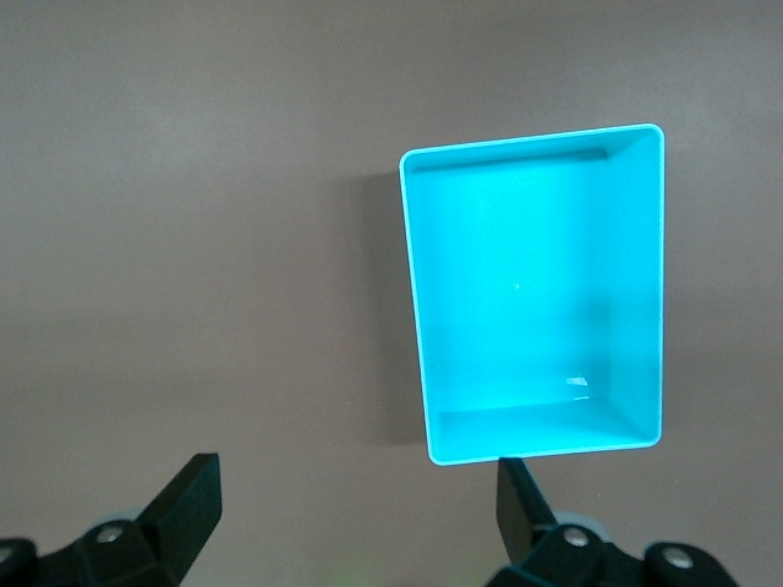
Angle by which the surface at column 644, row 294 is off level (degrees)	87
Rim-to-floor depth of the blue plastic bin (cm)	10.6
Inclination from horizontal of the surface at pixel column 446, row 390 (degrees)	1
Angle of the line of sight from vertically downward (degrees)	11
